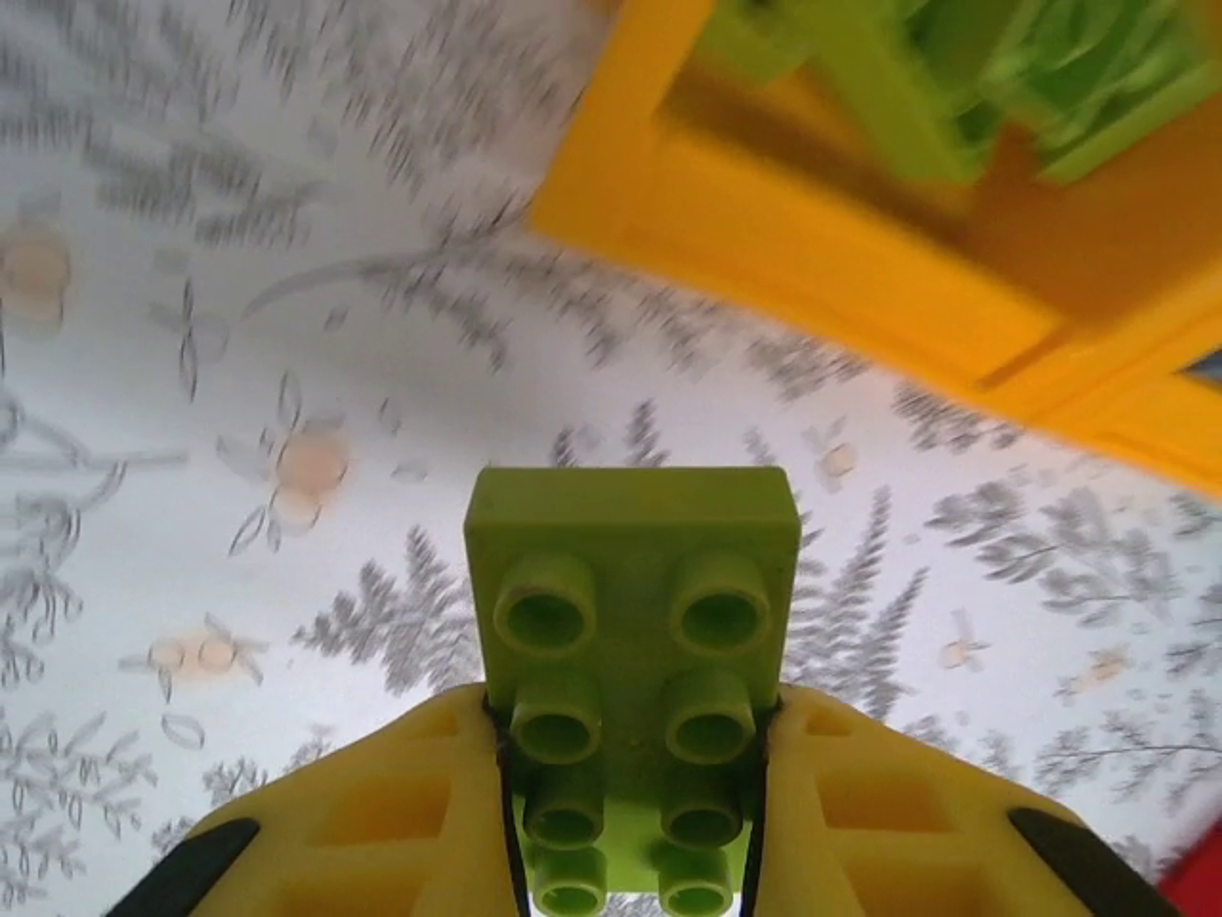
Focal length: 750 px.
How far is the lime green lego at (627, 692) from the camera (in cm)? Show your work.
True size ≈ 3.2 cm
Edges: (487, 692), (778, 692)
Size in the image = 778 − 487 = 291 px
Distance from the camera = focal length × true size / size in the image = 750 × 3.2 / 291 = 8.2 cm
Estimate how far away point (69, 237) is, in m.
0.131
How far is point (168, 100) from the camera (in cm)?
13.3
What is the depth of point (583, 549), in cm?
7.4
